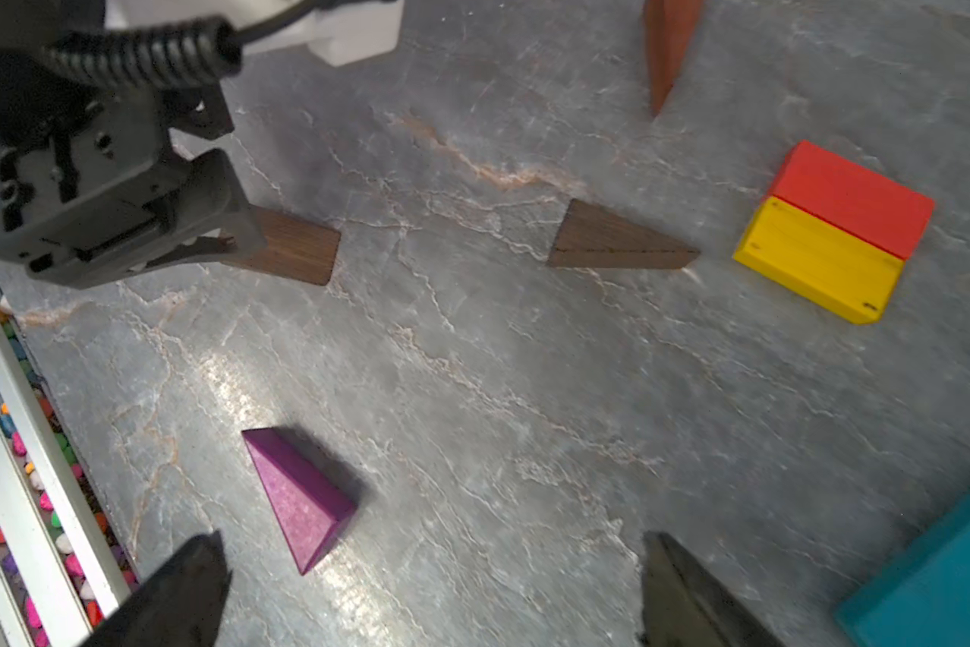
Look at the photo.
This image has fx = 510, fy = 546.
- gripper-closest of the yellow brick @ (797,250) and the brown block @ (599,241): the brown block
